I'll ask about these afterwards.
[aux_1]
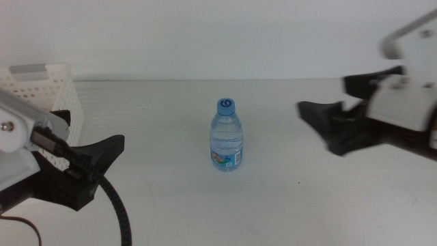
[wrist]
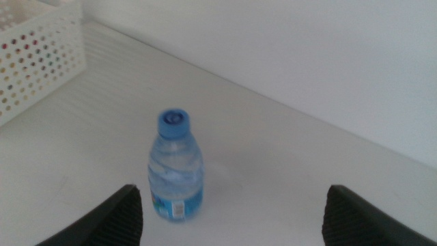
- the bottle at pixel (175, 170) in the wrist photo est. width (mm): 60
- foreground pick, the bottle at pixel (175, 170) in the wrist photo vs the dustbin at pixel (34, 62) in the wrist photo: bottle
